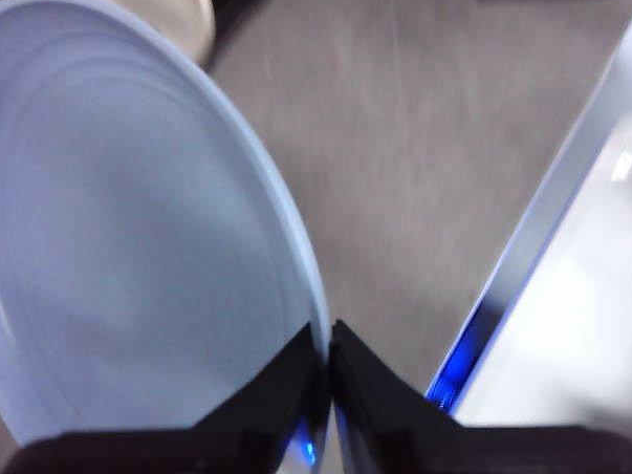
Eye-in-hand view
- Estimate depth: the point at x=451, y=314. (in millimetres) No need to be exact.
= 431
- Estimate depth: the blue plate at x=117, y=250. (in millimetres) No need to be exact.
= 180
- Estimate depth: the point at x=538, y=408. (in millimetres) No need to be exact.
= 400
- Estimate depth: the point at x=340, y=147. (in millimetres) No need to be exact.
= 486
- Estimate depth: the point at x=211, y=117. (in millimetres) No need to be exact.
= 132
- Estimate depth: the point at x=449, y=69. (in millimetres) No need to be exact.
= 506
